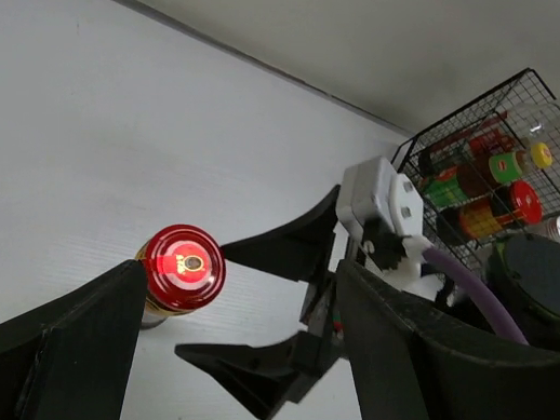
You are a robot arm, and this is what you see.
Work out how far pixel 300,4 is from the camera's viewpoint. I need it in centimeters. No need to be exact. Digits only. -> 58
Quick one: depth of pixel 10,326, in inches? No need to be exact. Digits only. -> 3
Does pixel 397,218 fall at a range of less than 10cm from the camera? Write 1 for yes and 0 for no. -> 0
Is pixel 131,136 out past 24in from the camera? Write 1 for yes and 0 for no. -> 0
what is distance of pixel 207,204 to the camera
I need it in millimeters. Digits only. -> 496
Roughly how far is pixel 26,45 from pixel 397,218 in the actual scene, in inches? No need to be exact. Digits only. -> 17
